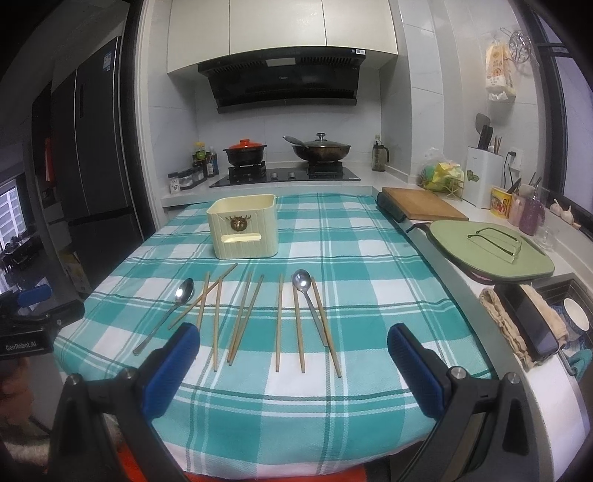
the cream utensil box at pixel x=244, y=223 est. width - 16.1 centimeters
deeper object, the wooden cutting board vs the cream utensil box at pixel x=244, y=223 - The wooden cutting board
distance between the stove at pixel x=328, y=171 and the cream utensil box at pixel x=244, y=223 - 80.5 centimeters
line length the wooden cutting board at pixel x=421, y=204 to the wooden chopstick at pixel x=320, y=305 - 49.9 centimeters
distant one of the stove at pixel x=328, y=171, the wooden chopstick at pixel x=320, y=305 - The stove
